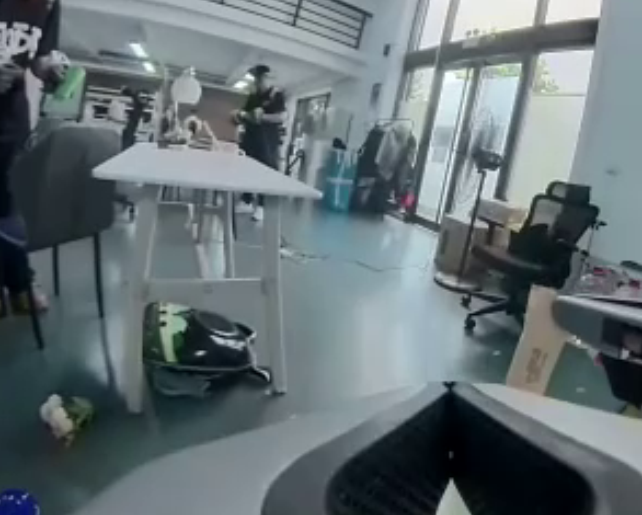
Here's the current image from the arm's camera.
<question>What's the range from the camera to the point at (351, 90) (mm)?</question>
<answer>approximately 5553 mm</answer>
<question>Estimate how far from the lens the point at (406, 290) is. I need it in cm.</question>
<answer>approximately 227.2 cm</answer>
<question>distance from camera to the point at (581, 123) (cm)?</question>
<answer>approximately 198.9 cm</answer>
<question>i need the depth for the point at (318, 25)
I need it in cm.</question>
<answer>approximately 498.0 cm</answer>
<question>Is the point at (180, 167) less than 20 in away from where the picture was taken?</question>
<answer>no</answer>
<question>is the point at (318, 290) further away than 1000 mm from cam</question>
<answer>yes</answer>
